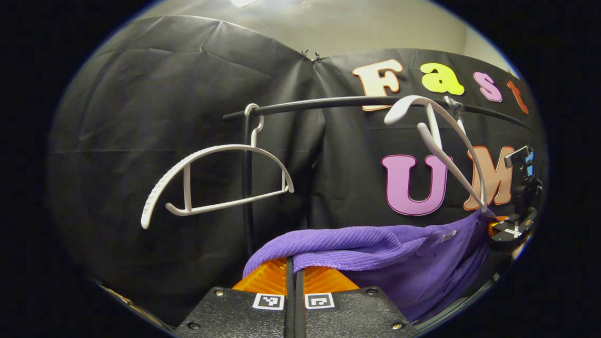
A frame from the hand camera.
Question: depth of the spot at column 400, row 187
[a] 14.3 cm
[b] 60.5 cm
[c] 29.4 cm
Answer: [b] 60.5 cm

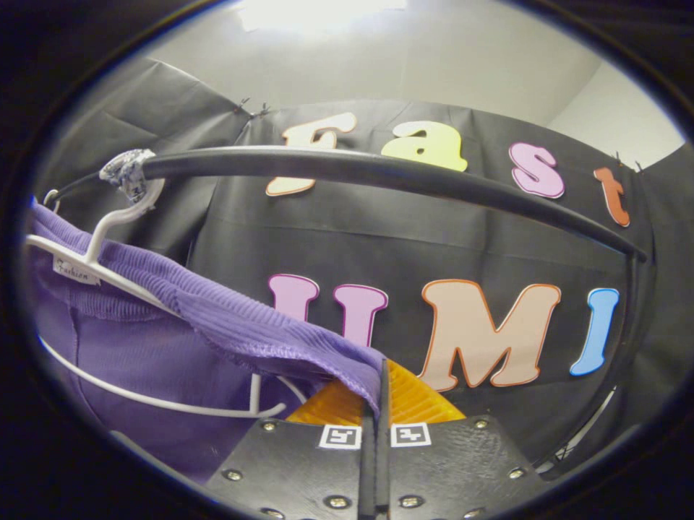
Question: depth of the spot at column 230, row 241
[a] 62.3 cm
[b] 30.8 cm
Answer: [a] 62.3 cm

